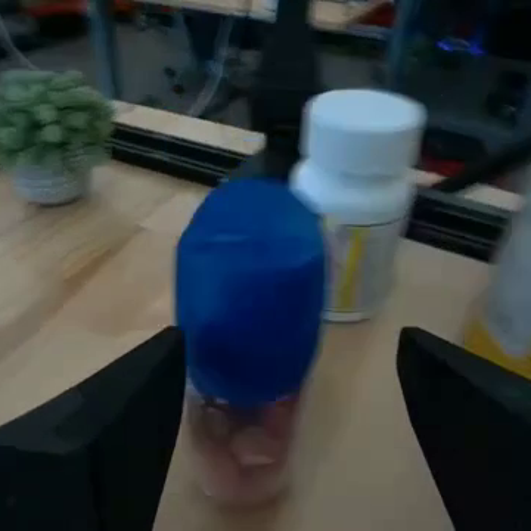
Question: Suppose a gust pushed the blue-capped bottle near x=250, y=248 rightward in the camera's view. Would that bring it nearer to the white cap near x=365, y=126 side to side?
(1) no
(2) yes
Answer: 2

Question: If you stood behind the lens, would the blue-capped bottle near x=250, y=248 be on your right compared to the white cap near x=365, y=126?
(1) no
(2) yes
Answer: 1

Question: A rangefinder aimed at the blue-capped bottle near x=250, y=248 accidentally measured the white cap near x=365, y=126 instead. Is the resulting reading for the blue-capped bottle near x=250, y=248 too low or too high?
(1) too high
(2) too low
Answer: 1

